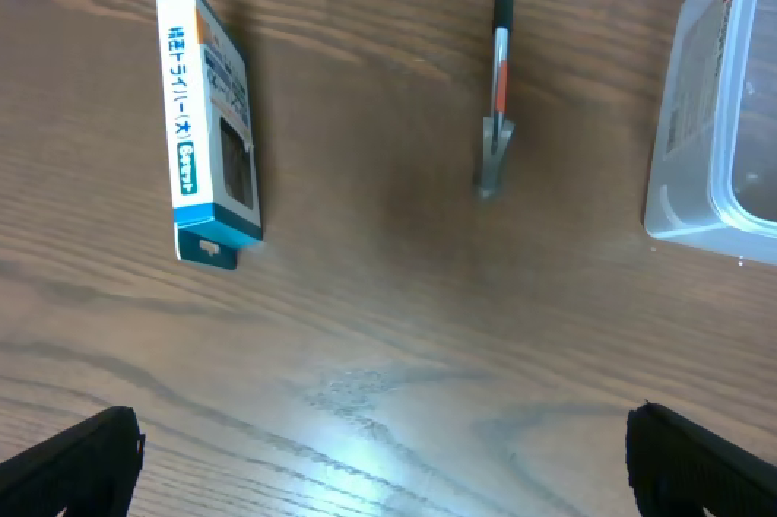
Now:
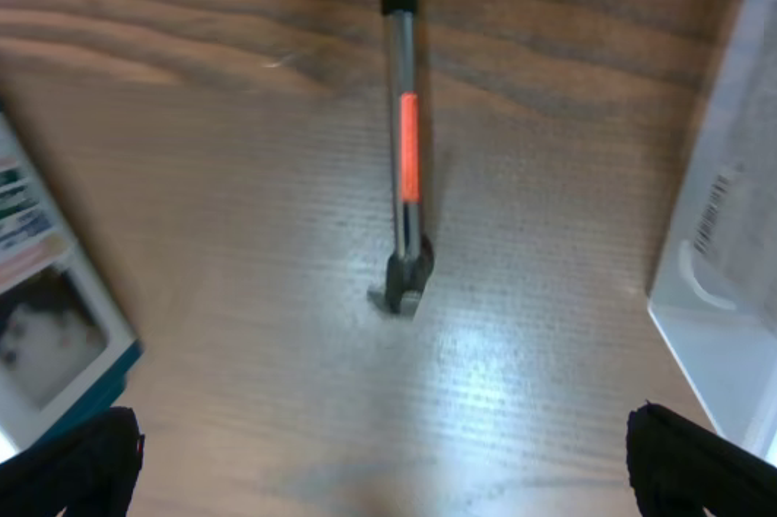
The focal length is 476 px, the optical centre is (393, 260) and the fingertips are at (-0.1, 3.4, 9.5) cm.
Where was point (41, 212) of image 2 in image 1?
[246, 115]
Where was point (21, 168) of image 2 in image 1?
[242, 85]
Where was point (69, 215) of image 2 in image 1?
[255, 129]
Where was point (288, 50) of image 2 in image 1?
[431, 54]
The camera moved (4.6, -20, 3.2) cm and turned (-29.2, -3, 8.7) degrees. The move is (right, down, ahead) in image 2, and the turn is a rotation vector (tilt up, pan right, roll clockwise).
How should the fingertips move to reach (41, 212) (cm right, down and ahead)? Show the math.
Match in image 1: (246, 115)
Lens distortion: small
With the camera's turn undone = (246, 115) rotated by (29.2, 3, -8.7) degrees = (177, -190)
Disparity in y = -190 − 212 = -402 px
Pixels from centre = -190 − 260 = -450 px
Depth = (focal length × move down − pixels from centre × move ahead) ÷ disparity = (476 × (-20) − (-450) × 3.2) ÷ (-402) = (-9520 − (-1440)) ÷ (-402) = -8080 ÷ (-402) = 20.1 cm
Right of the camera ≈ -15.1 cm
Down from the camera ≈ -2.1 cm
Offset = (right, down, depth) − fingertips = (-15.1, -2.1, 20.1) − (-0.1, 3.4, 9.5) = (-15.0, -5.5, 10.6) cm
If I closed now, would that point be between the fingertips? no
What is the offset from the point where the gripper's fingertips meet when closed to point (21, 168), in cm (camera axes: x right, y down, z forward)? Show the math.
Match in image 1: (242, 85)
Lens distortion: small
With the camera's turn undone = (242, 85) rotated by (29.2, 3, -8.7) degrees = (156, -244)
Disparity in y = -244 − 168 = -412 px
Pixels from centre = -244 − 260 = -504 px
Depth = (focal length × move down − pixels from centre × move ahead) ÷ disparity = (476 × (-20) − (-504) × 3.2) ÷ (-412) = (-9520 − (-1612.8)) ÷ (-412) = -7907.2 ÷ (-412) = 19.2 cm
Right of the camera ≈ -15.3 cm
Down from the camera ≈ -3.8 cm
Offset = (right, down, depth) − fingertips = (-15.3, -3.8, 19.2) − (-0.1, 3.4, 9.5) = (-15.2, -7.2, 9.7) cm
If I closed now, would that point be between the fingertips? no
